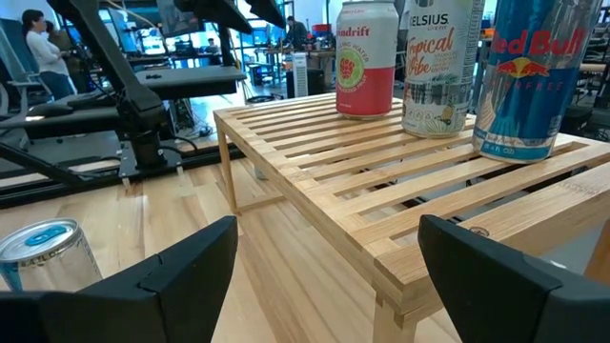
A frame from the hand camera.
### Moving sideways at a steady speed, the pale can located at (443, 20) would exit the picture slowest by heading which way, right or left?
left

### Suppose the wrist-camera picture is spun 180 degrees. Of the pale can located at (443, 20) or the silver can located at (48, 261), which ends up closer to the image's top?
the silver can

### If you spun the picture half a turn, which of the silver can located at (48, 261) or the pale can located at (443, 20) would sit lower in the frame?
the pale can

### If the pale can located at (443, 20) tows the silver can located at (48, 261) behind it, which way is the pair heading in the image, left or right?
right

